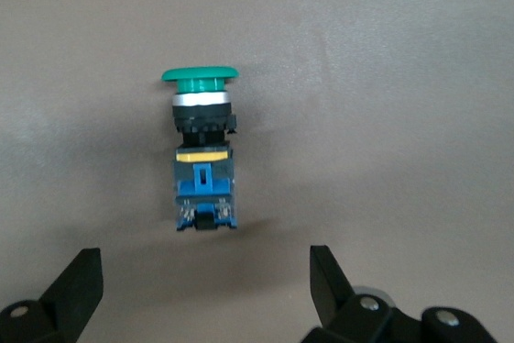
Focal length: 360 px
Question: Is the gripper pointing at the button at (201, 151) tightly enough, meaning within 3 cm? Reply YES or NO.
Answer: NO

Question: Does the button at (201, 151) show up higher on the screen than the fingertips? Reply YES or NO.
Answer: YES.

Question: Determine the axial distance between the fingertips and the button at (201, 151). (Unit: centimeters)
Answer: The button at (201, 151): 1.4 cm.

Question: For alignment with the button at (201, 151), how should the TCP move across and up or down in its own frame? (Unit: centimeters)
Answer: You'd move 0.3 cm to the left and 4.5 cm up.

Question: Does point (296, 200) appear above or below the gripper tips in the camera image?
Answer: Point (296, 200) appears above the gripper tips in the camera image.

